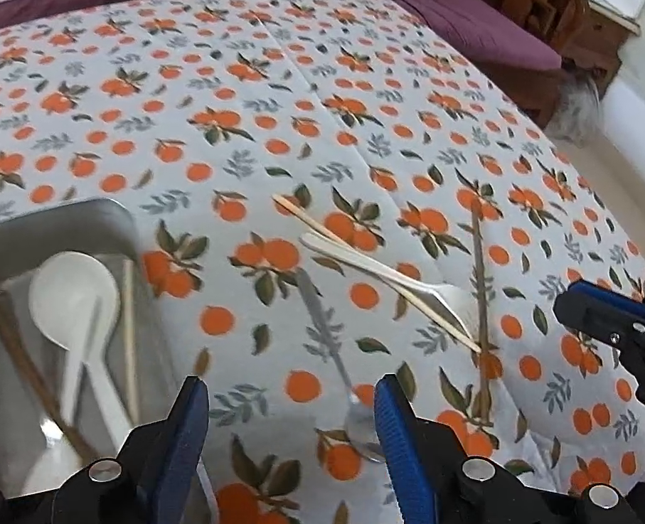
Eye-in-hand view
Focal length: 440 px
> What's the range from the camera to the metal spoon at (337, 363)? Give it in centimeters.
~27.0 centimeters
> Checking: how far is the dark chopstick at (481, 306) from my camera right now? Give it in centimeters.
~32.0 centimeters
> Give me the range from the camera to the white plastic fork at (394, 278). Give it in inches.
~12.0 inches
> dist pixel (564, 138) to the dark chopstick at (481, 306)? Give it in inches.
~65.3 inches
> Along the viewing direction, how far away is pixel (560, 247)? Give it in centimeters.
~38.6 centimeters
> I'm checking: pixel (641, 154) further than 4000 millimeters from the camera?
nope
